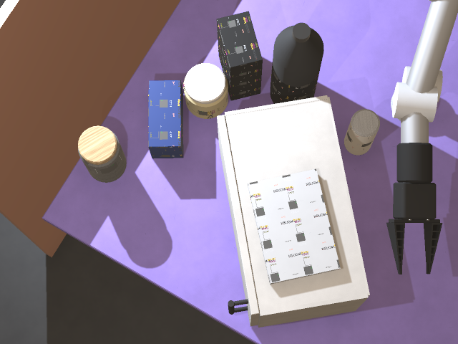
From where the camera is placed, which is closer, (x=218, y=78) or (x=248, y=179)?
(x=248, y=179)

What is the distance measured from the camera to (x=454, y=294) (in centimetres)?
186.7

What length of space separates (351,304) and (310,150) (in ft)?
0.92

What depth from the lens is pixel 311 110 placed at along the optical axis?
1757mm

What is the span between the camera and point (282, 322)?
184.5cm

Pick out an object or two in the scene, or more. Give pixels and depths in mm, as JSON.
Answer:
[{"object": "jar", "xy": [101, 154], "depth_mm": 1796}, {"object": "box", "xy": [240, 55], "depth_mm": 1793}]

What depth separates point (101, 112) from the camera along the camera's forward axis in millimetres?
2510

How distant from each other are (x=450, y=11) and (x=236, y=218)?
0.49m

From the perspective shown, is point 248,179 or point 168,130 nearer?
point 248,179

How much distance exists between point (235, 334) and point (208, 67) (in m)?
1.06

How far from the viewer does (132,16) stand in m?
2.34

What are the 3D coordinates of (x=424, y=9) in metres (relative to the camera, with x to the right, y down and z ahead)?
(0.394, -0.327, 2.012)

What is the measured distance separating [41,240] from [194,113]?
0.84m

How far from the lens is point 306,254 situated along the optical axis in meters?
1.68

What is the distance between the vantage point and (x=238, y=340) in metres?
2.72

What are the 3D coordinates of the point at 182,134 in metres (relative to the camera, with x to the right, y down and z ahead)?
(-0.090, -0.072, 1.905)

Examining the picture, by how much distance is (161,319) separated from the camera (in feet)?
8.98

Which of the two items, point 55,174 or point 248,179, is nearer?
point 248,179
